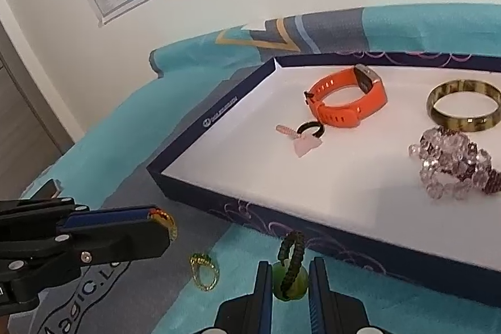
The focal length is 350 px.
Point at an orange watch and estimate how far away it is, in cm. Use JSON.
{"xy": [349, 114], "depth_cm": 25.2}
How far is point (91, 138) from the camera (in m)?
0.472
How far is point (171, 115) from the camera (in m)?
0.420
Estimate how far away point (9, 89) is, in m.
1.017
